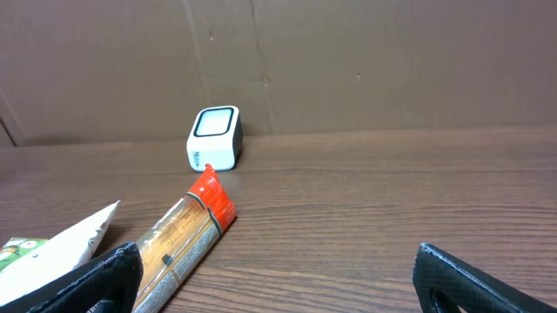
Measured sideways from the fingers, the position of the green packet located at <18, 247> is 32.8 centimeters left.
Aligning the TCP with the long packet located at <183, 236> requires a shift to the left.
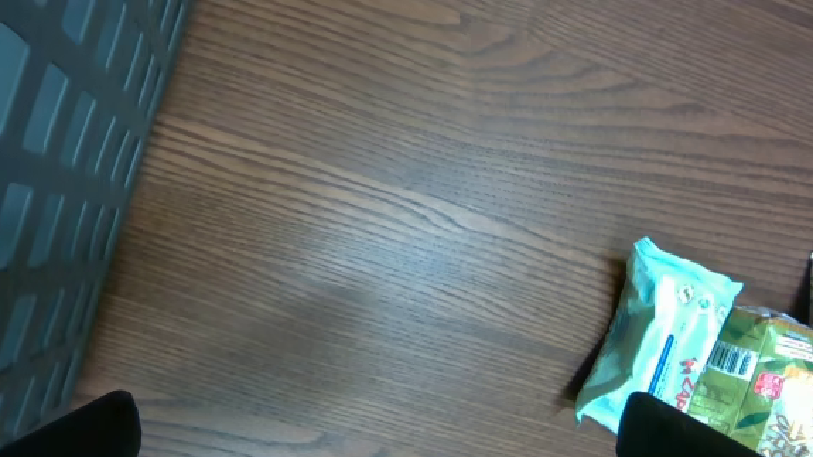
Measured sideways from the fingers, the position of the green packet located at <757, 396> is 24.8 centimeters right.
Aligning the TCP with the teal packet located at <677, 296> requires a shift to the right.
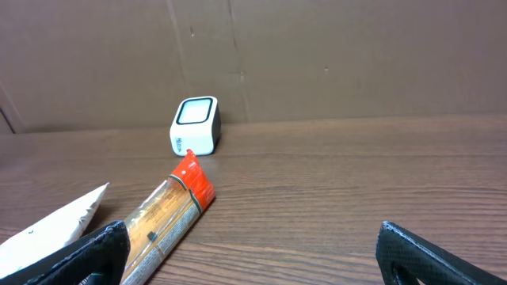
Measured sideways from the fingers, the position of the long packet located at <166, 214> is 10.2 centimeters left.
